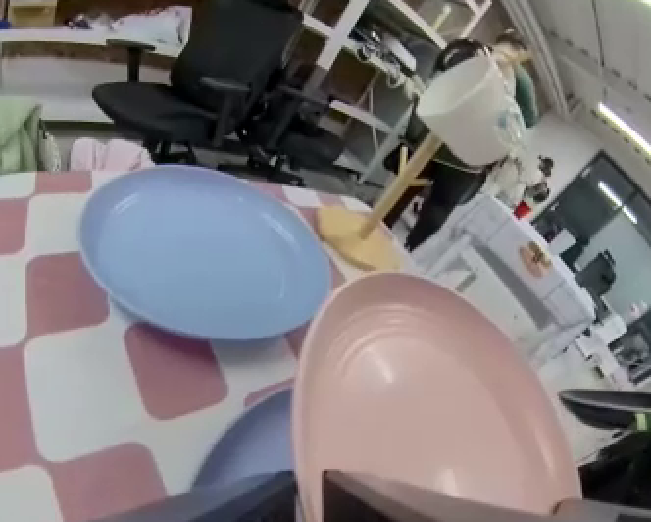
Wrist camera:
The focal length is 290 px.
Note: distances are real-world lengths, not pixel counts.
What distance separates pixel (63, 364) from pixel (253, 263)? Round it.
Roughly 21 centimeters.

Depth check: which is nearer the camera, pixel (369, 130) or pixel (189, 303)?
Pixel (189, 303).

Is pixel (63, 364) more than 7 centimeters from where the picture was taken? Write 1 for yes and 0 for no.
1

Pixel (534, 134) — depth? Round it.
Roughly 450 centimeters.

Work out how far pixel (253, 263) is from the camera's viewpoint. Round it.
Roughly 32 centimeters.

